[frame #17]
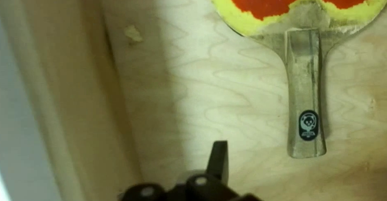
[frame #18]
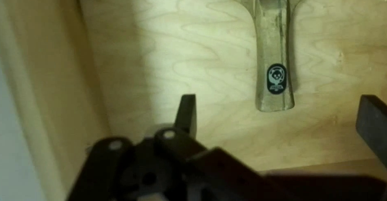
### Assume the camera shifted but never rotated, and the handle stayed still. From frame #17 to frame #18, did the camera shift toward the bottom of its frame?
yes

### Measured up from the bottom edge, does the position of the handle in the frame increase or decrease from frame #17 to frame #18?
increase

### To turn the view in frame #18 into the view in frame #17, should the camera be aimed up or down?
up

